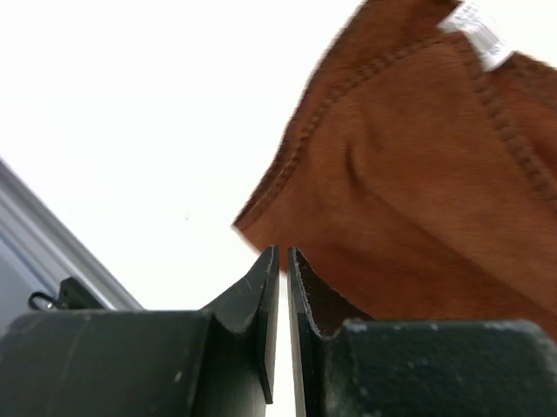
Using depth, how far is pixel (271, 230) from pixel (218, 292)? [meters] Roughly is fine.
Best guess: 0.08 meters.
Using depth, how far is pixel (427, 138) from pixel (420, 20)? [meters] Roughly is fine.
Best guess: 0.04 meters.
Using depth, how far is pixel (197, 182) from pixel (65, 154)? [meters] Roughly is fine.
Best guess: 0.15 meters.
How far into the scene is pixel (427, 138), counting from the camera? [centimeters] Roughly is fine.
It's roughly 13 centimeters from the lens.
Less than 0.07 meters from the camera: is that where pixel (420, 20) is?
no
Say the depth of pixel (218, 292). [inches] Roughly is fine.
Roughly 4 inches.
